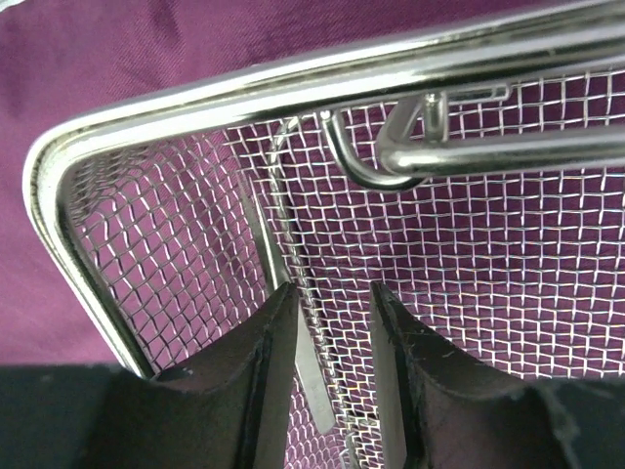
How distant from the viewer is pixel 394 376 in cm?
9.5

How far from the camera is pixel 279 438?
0.110 metres

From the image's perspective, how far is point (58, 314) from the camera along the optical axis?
25.1 cm

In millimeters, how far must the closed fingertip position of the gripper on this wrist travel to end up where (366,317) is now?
29

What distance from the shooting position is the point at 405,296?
0.521ft

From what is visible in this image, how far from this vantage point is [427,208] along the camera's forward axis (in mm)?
136

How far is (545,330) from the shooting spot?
0.147 m

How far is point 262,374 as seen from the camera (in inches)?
3.35

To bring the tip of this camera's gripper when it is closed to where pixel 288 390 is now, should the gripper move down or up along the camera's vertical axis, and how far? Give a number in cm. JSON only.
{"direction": "down", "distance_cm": 2.8}

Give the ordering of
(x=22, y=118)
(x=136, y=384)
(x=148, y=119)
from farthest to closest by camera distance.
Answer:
(x=22, y=118)
(x=148, y=119)
(x=136, y=384)

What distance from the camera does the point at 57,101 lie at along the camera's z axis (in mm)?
166

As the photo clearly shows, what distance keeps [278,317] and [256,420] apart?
1.35 inches

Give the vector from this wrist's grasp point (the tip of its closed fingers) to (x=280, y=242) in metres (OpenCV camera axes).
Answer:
(-0.020, -0.016, 0.017)

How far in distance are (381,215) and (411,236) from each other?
0.042 ft

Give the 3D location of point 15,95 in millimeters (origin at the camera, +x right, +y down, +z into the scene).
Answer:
(-118, -55, 172)

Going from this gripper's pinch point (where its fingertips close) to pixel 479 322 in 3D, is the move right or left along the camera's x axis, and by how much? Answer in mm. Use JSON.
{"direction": "right", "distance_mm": 55}

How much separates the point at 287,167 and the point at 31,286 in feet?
0.614

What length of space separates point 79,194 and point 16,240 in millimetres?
174

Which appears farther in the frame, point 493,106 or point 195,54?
point 195,54

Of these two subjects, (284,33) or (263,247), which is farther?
(263,247)

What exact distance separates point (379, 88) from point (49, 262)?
22.5 centimetres

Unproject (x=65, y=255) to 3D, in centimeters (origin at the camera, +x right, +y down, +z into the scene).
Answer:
(-5.1, 0.4, 8.9)

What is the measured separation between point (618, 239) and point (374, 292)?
2.97 inches

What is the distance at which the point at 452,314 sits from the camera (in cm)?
15.6

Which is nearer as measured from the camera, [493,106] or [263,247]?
[493,106]

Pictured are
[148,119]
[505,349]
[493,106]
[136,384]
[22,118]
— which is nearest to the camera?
[136,384]

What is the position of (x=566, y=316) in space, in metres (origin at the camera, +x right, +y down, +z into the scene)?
(0.088, 0.028, 0.141)
